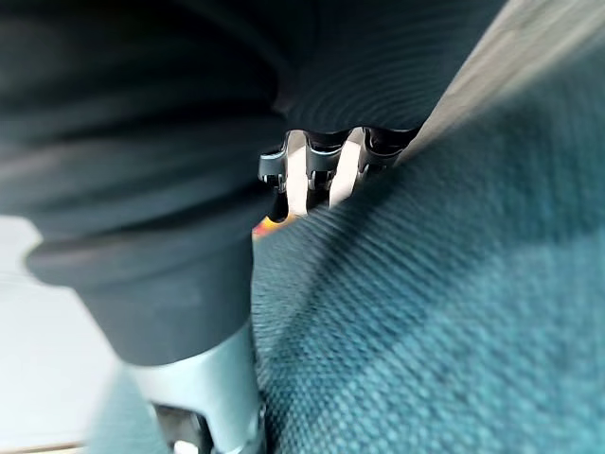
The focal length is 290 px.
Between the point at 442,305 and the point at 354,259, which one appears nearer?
the point at 442,305

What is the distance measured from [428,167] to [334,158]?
7.7 cm

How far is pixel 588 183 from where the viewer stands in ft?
0.161

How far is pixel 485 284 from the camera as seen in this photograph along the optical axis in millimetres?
52

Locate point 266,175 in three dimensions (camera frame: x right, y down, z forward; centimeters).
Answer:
(-1.7, -2.4, 13.6)

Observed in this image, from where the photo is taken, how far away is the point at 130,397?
0.454 ft

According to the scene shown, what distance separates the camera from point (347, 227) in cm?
8.3

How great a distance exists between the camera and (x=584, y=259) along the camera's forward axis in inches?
1.75

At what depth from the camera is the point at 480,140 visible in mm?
70

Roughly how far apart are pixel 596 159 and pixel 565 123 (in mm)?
12

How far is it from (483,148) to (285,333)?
0.218 feet

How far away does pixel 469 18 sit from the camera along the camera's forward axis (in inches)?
2.54

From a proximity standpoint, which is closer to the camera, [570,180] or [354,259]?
[570,180]

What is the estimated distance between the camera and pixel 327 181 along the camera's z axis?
0.163m

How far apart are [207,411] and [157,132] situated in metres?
0.056

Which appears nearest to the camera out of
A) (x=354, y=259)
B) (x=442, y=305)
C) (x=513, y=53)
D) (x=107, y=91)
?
(x=107, y=91)

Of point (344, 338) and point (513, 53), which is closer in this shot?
point (344, 338)

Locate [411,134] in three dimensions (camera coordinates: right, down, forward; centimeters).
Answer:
(3.8, -3.2, 10.1)

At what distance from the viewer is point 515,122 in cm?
6.6

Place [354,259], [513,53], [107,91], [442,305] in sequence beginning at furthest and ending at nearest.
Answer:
1. [513,53]
2. [354,259]
3. [442,305]
4. [107,91]

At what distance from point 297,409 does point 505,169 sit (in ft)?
0.231

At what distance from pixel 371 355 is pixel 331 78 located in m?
0.057

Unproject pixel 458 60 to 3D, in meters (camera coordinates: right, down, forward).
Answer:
(0.043, -0.046, 0.081)
